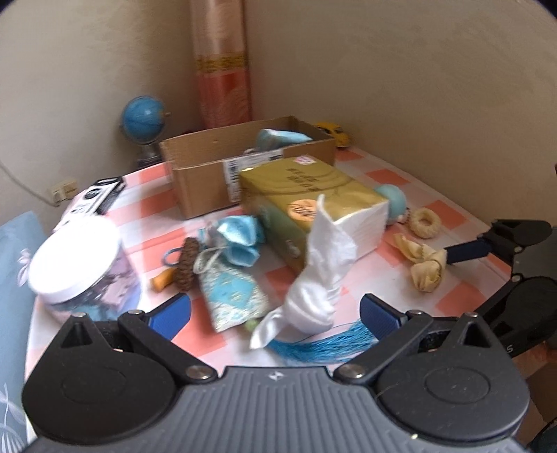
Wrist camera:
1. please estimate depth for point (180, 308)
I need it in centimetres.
13cm.
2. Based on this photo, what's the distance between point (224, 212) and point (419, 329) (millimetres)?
268mm.
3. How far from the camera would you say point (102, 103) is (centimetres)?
87cm.
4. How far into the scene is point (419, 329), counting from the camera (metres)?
0.08m.
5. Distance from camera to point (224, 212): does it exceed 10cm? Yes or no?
Yes.
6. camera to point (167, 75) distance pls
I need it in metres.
0.97m.
